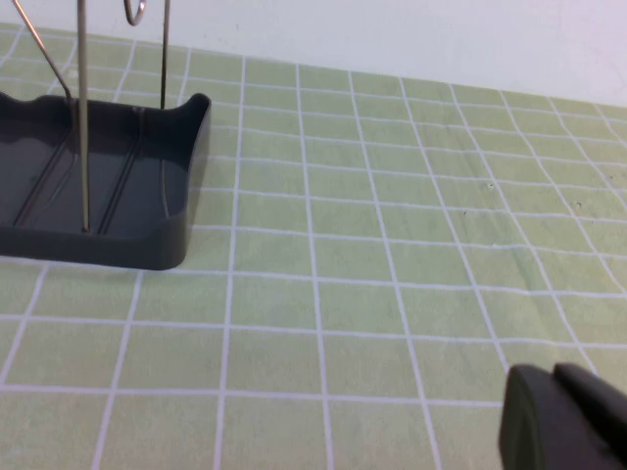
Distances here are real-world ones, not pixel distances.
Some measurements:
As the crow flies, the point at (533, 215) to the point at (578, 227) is 35 mm.
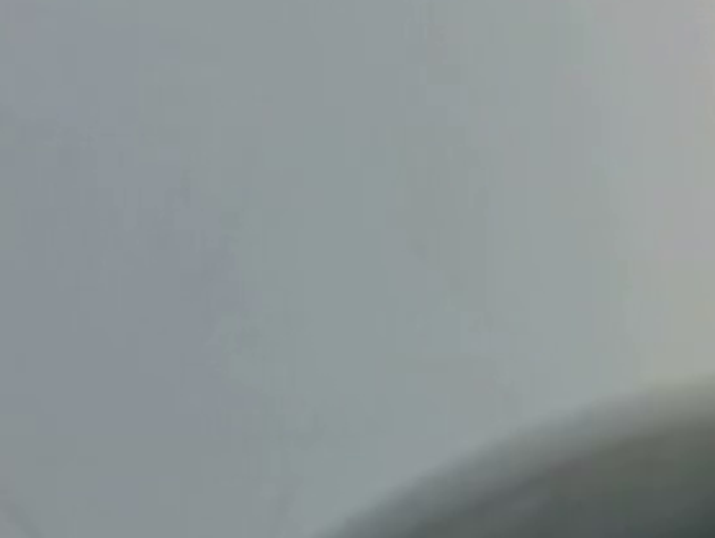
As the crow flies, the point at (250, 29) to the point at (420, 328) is 111 mm.
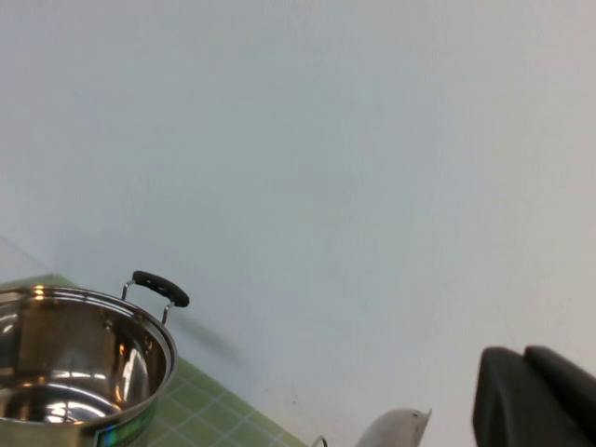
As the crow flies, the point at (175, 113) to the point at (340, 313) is 310 mm.
